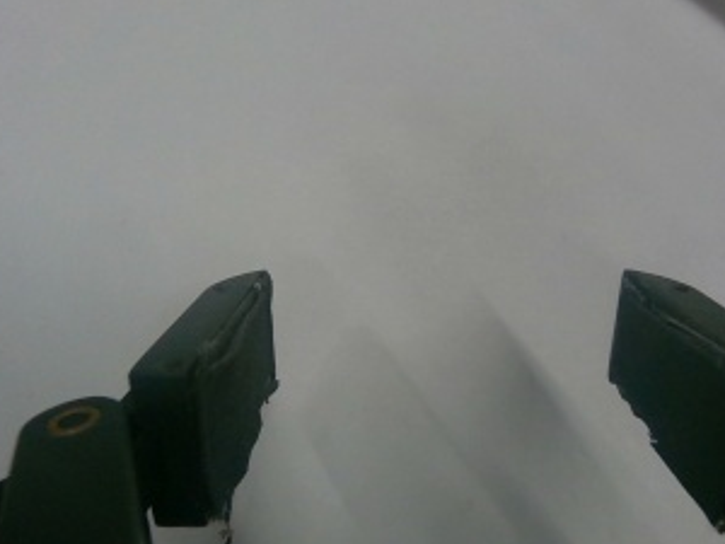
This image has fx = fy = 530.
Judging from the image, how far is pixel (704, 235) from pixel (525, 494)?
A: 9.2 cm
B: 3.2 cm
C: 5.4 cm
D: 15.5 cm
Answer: A: 9.2 cm
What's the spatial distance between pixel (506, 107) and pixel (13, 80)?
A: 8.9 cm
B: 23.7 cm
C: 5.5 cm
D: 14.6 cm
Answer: D: 14.6 cm
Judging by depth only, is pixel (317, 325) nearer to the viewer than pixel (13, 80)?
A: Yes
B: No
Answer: A: Yes
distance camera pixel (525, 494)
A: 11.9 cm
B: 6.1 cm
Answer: A: 11.9 cm
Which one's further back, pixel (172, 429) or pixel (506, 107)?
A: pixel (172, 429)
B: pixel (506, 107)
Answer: B: pixel (506, 107)
